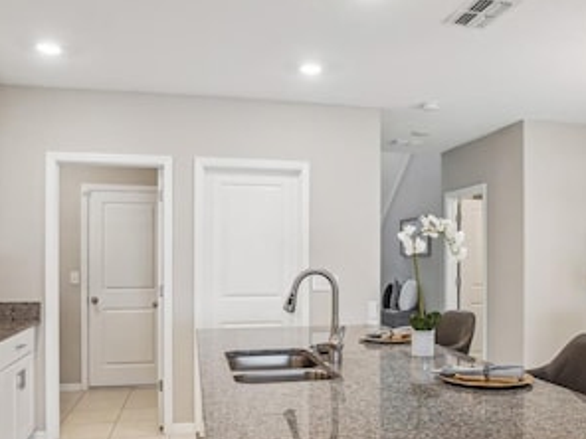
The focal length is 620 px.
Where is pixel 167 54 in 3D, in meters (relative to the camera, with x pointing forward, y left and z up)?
(3.93, 0.75, 0.99)

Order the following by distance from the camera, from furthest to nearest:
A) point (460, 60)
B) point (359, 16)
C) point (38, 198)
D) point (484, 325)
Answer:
point (484, 325)
point (38, 198)
point (460, 60)
point (359, 16)

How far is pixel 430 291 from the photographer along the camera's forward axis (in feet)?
26.5

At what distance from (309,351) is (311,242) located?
2.30m

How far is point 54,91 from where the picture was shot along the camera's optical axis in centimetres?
471

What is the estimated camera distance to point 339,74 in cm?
423

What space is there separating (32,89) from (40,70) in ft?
1.51

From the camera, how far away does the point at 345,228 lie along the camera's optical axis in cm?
499

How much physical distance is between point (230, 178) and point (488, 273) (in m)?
2.86

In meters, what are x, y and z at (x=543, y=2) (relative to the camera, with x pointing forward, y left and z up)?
(3.05, -1.24, 1.06)

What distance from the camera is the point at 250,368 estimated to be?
2.65 metres

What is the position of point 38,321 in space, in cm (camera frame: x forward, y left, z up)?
(447, 178, -73)

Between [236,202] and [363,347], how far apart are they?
7.75 feet

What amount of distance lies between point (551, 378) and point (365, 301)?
2.56m

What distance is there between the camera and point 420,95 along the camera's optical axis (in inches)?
186

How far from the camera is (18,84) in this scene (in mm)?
4633

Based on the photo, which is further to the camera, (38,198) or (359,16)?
(38,198)

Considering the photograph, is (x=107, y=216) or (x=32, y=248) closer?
(x=32, y=248)

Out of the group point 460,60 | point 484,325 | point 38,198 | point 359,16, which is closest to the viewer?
point 359,16

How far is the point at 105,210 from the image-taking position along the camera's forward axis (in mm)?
6403

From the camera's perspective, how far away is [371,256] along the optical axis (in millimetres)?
4999

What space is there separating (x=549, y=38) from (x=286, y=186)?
2248 millimetres

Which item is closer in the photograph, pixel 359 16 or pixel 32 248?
pixel 359 16
